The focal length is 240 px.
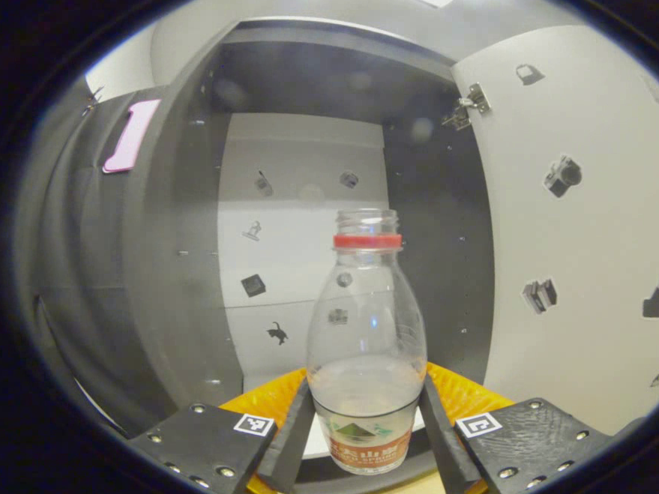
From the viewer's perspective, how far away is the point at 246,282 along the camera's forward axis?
0.427 metres

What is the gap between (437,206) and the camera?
366 mm

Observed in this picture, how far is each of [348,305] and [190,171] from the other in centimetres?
24.4

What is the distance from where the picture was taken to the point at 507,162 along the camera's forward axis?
212mm

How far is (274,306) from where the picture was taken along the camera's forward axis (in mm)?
442

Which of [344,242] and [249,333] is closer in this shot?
[344,242]

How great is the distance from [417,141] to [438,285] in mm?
309

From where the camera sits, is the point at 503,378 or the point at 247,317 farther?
the point at 247,317

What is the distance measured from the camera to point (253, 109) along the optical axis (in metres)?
0.400

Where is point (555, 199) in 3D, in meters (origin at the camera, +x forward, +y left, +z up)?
(0.159, -0.228, 0.058)

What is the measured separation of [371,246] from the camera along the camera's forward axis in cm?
9.8

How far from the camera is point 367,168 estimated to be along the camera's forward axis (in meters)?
0.515

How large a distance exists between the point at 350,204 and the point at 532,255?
371 millimetres

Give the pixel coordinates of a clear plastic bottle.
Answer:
(366,327)

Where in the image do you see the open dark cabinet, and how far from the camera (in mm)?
(308, 87), 322 mm

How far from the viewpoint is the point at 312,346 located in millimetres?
107

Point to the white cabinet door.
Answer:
(601,221)

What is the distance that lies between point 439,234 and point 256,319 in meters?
0.380

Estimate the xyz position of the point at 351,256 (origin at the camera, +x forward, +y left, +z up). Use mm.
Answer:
(103, -9, -5)

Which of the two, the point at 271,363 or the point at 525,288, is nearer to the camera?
the point at 525,288
